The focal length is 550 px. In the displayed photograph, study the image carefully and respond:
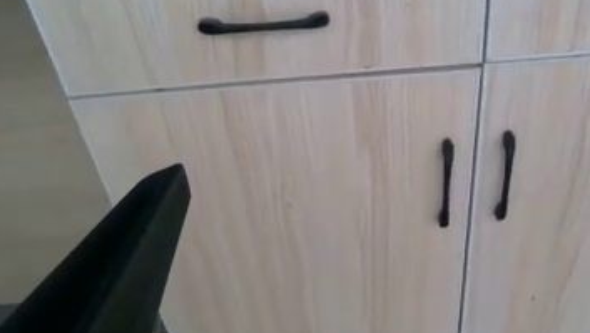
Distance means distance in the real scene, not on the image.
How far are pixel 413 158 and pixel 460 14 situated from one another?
0.16m

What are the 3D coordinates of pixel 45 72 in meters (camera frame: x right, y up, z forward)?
(-0.436, 0.163, 1.040)

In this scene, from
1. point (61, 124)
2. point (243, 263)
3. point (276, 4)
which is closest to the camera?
point (276, 4)

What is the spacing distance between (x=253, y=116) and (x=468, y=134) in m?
0.22

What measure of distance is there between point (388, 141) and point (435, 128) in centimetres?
5.0

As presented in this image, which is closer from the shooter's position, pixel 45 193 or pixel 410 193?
pixel 410 193

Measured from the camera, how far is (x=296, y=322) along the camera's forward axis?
743 millimetres

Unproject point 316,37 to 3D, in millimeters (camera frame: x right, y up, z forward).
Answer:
(21, 112, 489)

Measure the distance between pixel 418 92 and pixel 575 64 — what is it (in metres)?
0.15

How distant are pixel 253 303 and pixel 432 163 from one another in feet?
1.01

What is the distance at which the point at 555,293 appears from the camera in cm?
70.8

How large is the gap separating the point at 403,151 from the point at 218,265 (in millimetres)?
269

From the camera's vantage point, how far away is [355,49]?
49.5 cm

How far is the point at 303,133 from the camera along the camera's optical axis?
0.55m

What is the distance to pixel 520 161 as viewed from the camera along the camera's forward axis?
22.50 inches

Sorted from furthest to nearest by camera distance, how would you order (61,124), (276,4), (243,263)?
(61,124)
(243,263)
(276,4)

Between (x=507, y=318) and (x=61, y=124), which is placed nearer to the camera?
(x=507, y=318)

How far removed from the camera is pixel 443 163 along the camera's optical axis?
573 mm

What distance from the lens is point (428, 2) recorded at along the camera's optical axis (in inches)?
18.36

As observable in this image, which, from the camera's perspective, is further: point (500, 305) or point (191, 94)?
point (500, 305)

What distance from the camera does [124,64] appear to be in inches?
20.07

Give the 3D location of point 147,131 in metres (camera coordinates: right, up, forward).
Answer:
(-0.140, 0.033, 0.554)

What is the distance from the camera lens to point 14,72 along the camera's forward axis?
1043 millimetres
